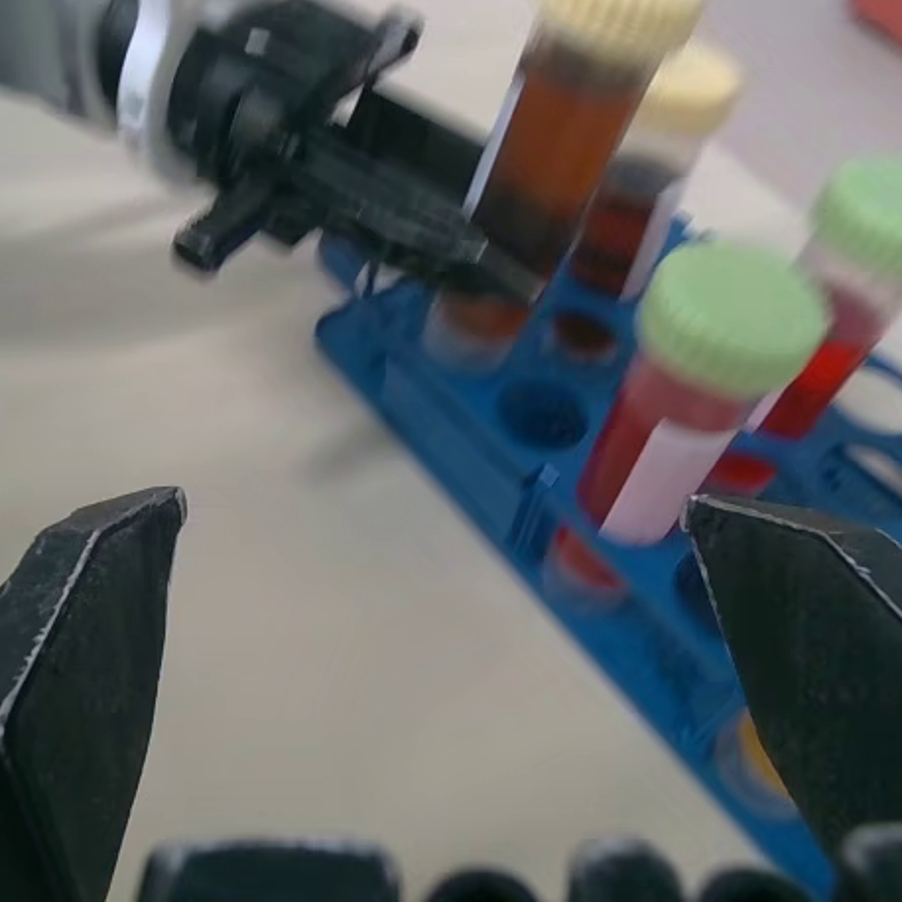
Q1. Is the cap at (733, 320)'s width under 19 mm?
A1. nope

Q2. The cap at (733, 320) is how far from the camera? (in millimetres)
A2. Depth: 145 mm.

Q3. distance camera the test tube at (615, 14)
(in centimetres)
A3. About 16.3 cm from the camera.

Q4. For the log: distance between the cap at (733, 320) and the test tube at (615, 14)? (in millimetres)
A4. That's roughly 72 mm.

